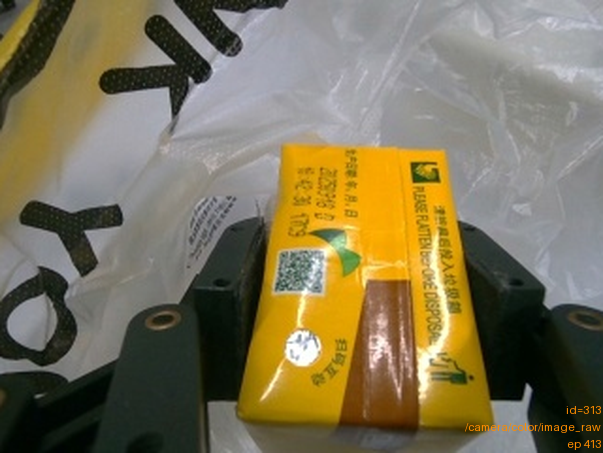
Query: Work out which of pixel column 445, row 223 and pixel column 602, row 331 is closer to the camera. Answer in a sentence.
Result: Comparing pixel column 445, row 223 with pixel column 602, row 331, the nearer to the camera is pixel column 602, row 331.
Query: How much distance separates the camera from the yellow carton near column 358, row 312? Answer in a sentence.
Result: In this image, the depth of the yellow carton near column 358, row 312 is roughly 78 millimetres.
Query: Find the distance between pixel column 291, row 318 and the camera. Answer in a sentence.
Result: The distance from the camera to pixel column 291, row 318 comes out to 78 millimetres.
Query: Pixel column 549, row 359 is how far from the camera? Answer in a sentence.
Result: In this image, the depth of pixel column 549, row 359 is roughly 67 millimetres.
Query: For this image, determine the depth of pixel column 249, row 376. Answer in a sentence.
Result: Looking through the camera, pixel column 249, row 376 is about 73 millimetres away.
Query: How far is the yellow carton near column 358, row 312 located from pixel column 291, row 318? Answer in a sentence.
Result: The estimated distance from pixel column 291, row 318 to the yellow carton near column 358, row 312 is 13 millimetres.
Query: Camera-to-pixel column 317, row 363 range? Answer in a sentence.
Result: The range from the camera to pixel column 317, row 363 is 73 millimetres.
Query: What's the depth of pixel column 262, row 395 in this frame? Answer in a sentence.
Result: Pixel column 262, row 395 has a depth from the camera of 70 millimetres.
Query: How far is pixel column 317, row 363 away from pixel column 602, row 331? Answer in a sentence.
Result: Measured point to point, pixel column 317, row 363 and pixel column 602, row 331 are 48 millimetres apart.
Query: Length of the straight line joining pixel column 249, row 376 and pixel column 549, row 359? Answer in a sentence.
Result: The 3D distance between pixel column 249, row 376 and pixel column 549, row 359 comes to 51 millimetres.
